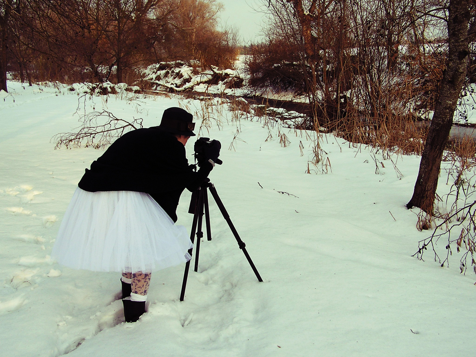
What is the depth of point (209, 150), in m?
2.146
